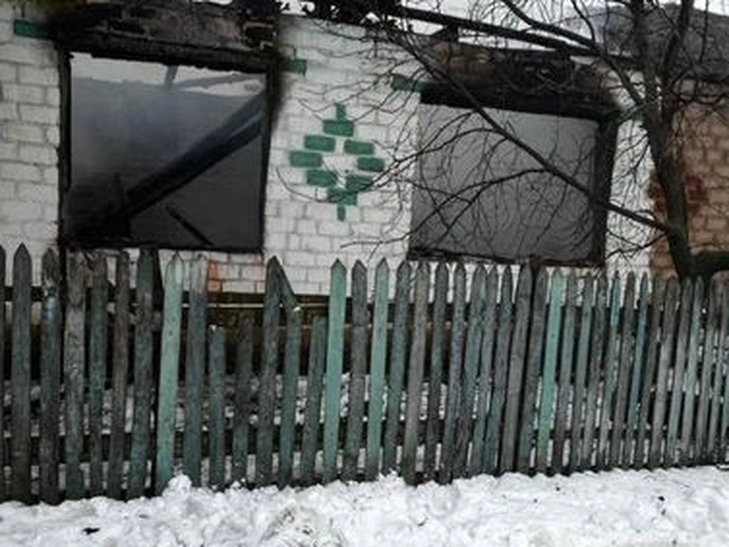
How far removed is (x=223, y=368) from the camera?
465 centimetres

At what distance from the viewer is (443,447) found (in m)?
4.94

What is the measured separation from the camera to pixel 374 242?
901 centimetres

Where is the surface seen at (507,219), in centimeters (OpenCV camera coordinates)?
(236, -82, 1306)

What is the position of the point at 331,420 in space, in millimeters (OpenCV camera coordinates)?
(-174, 877, 4736)

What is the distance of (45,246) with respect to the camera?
27.2 ft

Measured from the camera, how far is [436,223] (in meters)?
13.3

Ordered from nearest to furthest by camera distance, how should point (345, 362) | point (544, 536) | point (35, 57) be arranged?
point (544, 536) < point (345, 362) < point (35, 57)

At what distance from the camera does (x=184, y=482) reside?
455 centimetres

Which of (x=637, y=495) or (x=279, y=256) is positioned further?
(x=279, y=256)

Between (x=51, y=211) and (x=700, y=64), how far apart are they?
6025mm

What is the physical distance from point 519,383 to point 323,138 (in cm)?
454

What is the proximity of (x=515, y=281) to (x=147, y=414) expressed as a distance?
2.33 meters

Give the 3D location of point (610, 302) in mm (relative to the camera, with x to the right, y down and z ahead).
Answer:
(1658, 199, 5257)

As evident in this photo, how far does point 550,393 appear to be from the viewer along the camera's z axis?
514 centimetres

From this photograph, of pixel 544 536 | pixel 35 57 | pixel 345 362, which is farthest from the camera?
pixel 35 57

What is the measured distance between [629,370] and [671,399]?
0.42 metres

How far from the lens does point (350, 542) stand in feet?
13.3

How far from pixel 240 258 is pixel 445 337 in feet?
13.9

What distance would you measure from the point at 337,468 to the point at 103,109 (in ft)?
35.4

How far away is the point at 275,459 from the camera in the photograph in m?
4.74

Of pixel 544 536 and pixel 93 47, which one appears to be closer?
pixel 544 536

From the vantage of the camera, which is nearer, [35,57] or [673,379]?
[673,379]
